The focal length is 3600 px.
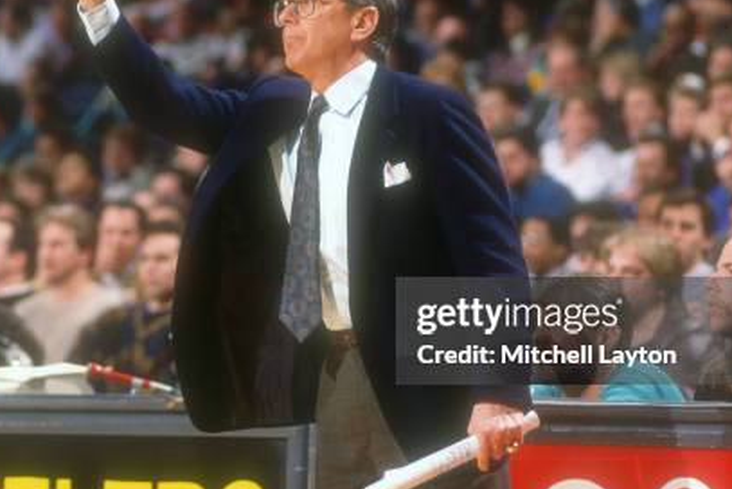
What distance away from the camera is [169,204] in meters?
18.0

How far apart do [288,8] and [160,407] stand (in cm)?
155

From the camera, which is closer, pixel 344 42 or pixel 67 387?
pixel 344 42

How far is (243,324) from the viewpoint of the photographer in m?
6.72

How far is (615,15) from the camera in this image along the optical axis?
746 inches

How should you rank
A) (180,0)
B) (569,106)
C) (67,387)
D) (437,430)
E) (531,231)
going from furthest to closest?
(180,0) → (569,106) → (531,231) → (67,387) → (437,430)

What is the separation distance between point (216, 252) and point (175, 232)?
8.38m

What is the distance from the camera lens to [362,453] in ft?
21.3

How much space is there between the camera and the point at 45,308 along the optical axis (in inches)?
616

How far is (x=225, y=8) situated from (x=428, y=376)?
1726cm

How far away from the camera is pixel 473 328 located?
256 inches

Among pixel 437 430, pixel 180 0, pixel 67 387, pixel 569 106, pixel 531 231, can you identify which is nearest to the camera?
pixel 437 430

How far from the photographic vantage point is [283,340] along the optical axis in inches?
260

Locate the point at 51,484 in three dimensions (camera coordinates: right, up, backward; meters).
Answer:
(-0.72, -0.55, -8.24)

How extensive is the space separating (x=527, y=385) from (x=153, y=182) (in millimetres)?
13772

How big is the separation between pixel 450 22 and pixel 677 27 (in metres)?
2.68

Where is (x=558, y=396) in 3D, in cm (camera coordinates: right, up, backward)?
(39, -31, -733)

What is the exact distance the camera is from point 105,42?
6.66 m

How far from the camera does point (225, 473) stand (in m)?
7.82

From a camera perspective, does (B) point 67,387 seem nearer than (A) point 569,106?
Yes

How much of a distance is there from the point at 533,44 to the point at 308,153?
44.5 ft

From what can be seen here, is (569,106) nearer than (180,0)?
Yes

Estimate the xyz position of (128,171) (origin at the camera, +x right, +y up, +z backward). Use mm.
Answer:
(-1418, 435, -21505)
